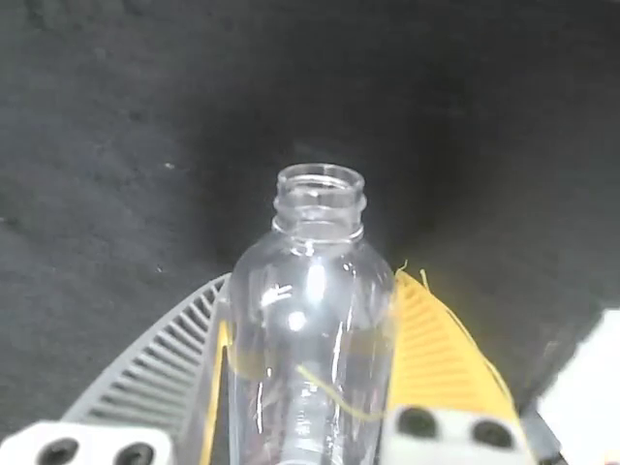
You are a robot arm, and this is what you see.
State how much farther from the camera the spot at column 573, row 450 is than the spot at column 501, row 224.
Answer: Around 0.055m deeper.
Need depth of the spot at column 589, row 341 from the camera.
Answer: The depth is 0.155m.
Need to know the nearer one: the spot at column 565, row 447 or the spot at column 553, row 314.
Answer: The spot at column 553, row 314 is in front.
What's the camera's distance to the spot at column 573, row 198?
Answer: The camera is 0.127m from the spot at column 573, row 198.
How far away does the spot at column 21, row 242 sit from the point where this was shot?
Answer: About 0.115m from the camera.
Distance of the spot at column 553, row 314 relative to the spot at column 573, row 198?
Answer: Best guess: 0.043m.
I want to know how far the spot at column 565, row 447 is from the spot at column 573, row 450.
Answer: About 0.006m, straight-line.
